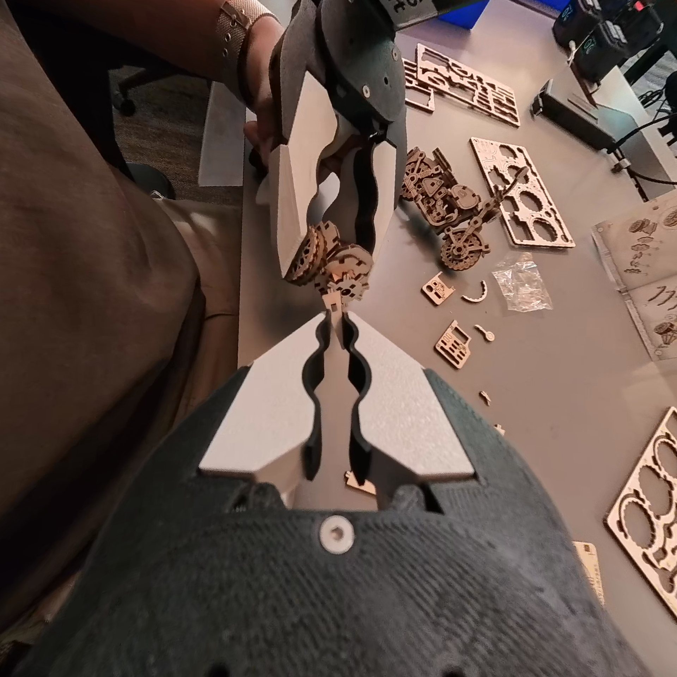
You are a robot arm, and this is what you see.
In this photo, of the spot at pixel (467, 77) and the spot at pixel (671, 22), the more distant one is the spot at pixel (671, 22).
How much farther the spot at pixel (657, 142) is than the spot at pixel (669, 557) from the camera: 304 mm.
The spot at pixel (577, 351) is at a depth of 285 mm.
